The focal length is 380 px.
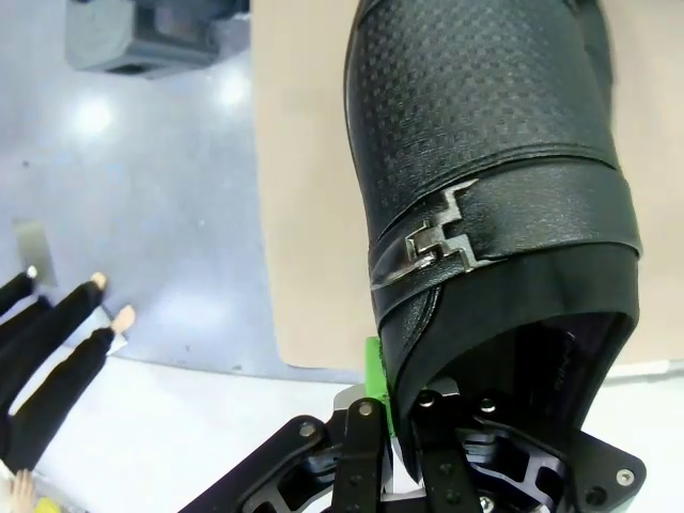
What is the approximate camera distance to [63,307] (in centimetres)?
130.9

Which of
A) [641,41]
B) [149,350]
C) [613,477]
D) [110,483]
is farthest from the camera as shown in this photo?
[110,483]

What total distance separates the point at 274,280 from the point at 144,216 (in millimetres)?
1234

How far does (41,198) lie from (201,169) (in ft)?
3.024

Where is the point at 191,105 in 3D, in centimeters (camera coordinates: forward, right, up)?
(114.6, -53.9, 57.6)

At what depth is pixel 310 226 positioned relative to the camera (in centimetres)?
36.0

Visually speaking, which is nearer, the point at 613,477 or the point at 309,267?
the point at 613,477

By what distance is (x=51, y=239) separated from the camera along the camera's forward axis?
4.755 feet

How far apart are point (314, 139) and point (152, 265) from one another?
1.382 meters

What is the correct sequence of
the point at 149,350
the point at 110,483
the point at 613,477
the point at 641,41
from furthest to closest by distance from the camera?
the point at 110,483 → the point at 149,350 → the point at 641,41 → the point at 613,477

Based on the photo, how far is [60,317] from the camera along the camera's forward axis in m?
1.266

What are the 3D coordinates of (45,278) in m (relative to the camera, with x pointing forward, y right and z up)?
(1.555, -1.579, -0.016)

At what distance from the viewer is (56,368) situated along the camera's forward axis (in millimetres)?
1181

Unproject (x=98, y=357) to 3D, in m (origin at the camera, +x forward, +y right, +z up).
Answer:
(1.395, -1.088, -0.354)

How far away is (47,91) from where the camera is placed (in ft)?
3.723

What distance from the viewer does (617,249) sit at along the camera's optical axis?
9.0 cm

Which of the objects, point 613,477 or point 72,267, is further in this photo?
point 72,267

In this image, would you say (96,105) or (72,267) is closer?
(96,105)

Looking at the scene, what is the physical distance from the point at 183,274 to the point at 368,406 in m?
1.503

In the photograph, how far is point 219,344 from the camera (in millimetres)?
1592

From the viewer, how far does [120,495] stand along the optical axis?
7.131ft

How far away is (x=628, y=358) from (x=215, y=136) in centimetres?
127.3

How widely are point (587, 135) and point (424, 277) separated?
2.62 inches
